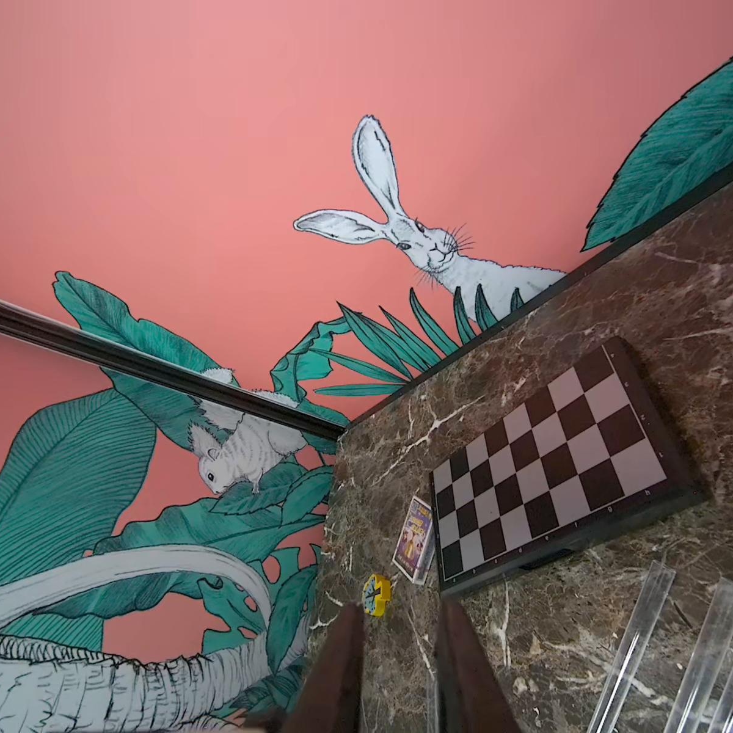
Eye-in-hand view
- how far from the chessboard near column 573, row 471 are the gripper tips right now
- 12.3 in
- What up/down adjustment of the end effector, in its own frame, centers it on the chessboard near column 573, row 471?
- down 5.7 in
